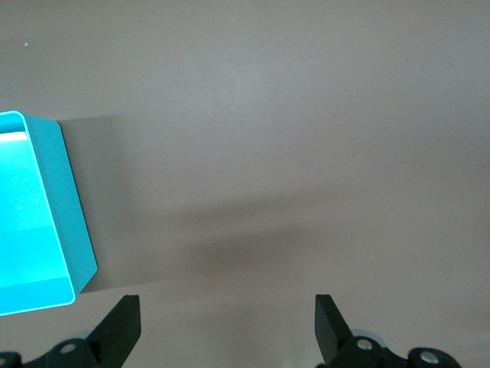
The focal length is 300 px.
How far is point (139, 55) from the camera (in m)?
0.520
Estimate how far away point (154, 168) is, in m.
0.557
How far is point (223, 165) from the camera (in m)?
0.559
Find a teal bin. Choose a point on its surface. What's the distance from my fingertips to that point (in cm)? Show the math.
Where the fingertips would meet: at (228, 299), depth ≈ 16.4 cm
Teal bin: at (48, 264), depth ≈ 58.8 cm
Forward = object depth - fingertip depth = 58.8 - 16.4 = 42.4 cm
Right of the fingertips ≈ -38.7 cm
Down from the fingertips ≈ 9.1 cm
Total distance = √(forward² + right² + down²) = √(42.4² + (-38.7)² + 9.1²) = 58.1 cm
